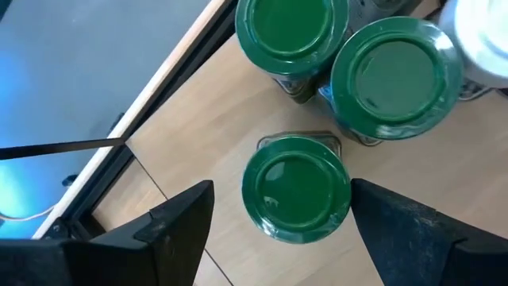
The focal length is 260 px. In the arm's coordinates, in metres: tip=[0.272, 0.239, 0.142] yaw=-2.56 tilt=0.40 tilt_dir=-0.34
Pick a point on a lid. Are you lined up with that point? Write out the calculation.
Lid: at (295, 185)
Where the gripper would land: (279, 189)
Error right in the image ≈ 0.009 m
Error up in the image ≈ 0.004 m
Image right, in the arm's axes = (cos(yaw), sin(yaw)) = (cos(-2.56), sin(-2.56)) = (-0.836, -0.549)
Image up, in the arm's axes = (-sin(yaw), cos(yaw)) = (0.549, -0.836)
Move = error right × image right + error up × image up = 0.009 × (-0.836, -0.549) + 0.004 × (0.549, -0.836) = (-0.005, -0.008) m
Goal = tip + move = (0.272, 0.239) + (-0.005, -0.008) = (0.267, 0.231) m
Distance to move = √((-0.005)² + (-0.008)²) = 0.009 m
Lined up (within 0.02 m)? 0.009 < 0.02, so yes
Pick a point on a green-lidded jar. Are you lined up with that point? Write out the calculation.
Green-lidded jar: at (290, 31)
Where the gripper would land: (279, 189)
Error right in the image ≈ 0.006 m
Error up in the image ≈ 0.062 m
Image right, in the arm's axes = (cos(yaw), sin(yaw)) = (cos(-2.56), sin(-2.56)) = (-0.836, -0.549)
Image up, in the arm's axes = (-sin(yaw), cos(yaw)) = (0.549, -0.836)
Move = error right × image right + error up × image up = 0.006 × (-0.836, -0.549) + 0.062 × (0.549, -0.836) = (0.029, -0.055) m
Goal = tip + move = (0.272, 0.239) + (0.029, -0.055) = (0.301, 0.184) m
Distance to move = √(0.029² + (-0.055)²) = 0.062 m
Lined up (within 0.02 m)? 0.062 ≥ 0.02, so no
